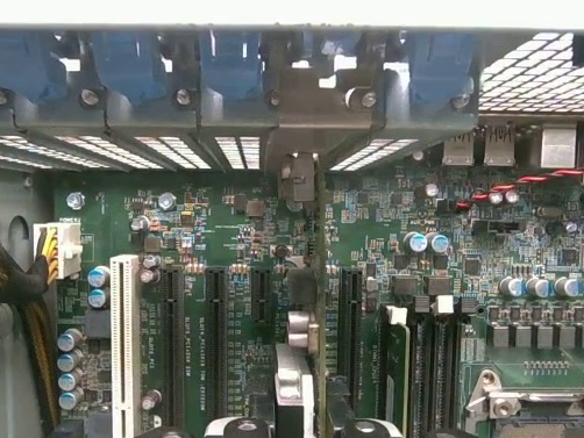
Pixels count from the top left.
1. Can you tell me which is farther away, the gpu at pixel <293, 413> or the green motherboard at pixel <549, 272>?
The green motherboard.
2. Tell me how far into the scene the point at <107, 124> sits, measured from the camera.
Around 10.2 cm.
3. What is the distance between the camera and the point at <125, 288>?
Around 19.4 cm.
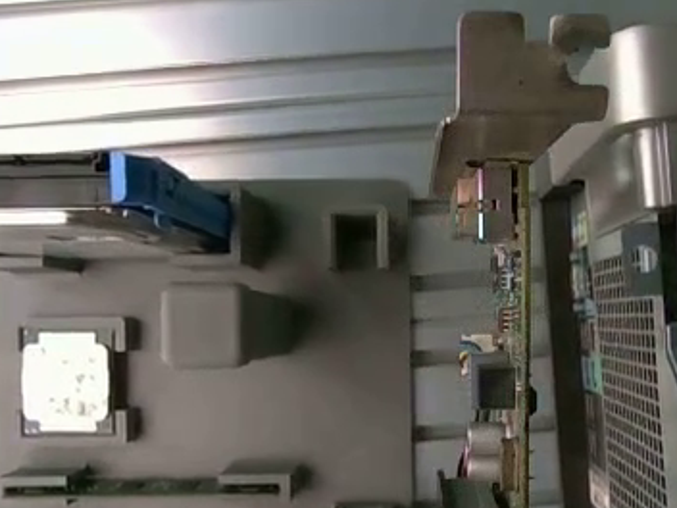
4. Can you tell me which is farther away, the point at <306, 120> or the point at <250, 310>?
The point at <306, 120>.
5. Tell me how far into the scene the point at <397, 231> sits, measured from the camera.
Around 39.9 cm.
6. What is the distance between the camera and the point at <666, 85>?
Around 22.9 cm.
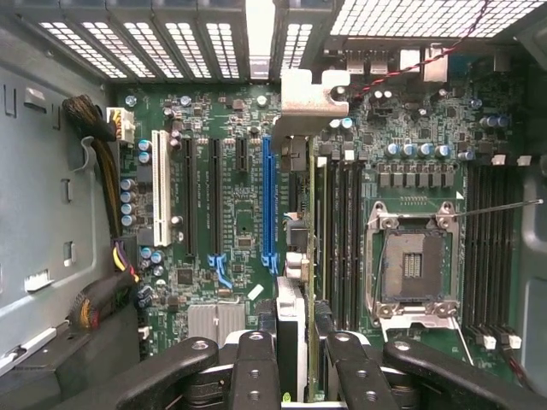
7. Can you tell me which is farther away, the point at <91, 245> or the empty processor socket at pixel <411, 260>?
The empty processor socket at pixel <411, 260>.
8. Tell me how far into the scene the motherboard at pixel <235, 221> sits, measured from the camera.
Around 26.4 cm.
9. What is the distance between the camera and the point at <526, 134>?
Around 26.7 cm.
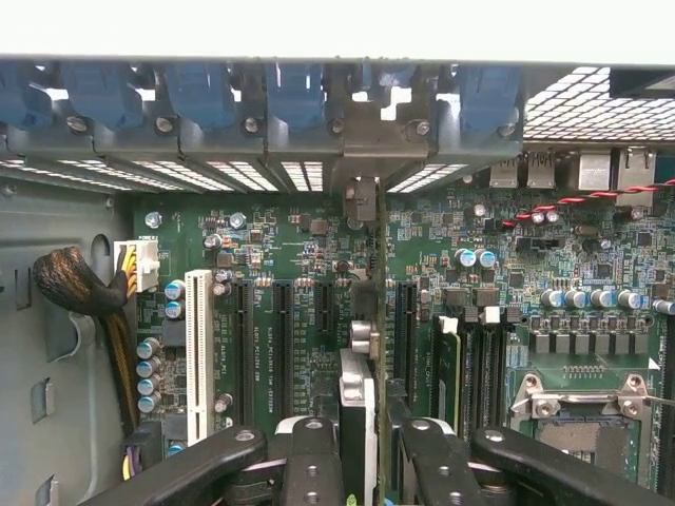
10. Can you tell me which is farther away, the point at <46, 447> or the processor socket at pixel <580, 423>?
The processor socket at pixel <580, 423>.
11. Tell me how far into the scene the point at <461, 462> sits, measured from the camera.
Around 9.1 cm.
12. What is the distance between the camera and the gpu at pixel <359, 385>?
Around 14.3 cm.
